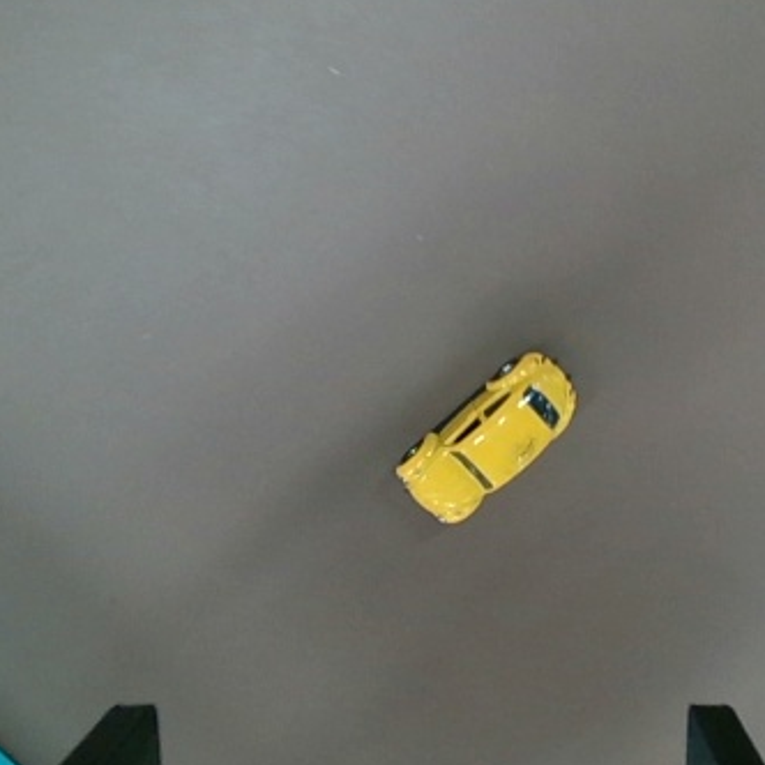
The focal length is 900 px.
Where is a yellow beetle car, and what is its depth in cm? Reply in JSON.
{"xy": [498, 432], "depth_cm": 46.6}
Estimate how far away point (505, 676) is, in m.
0.54
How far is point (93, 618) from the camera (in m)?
0.49
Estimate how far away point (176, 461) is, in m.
0.48
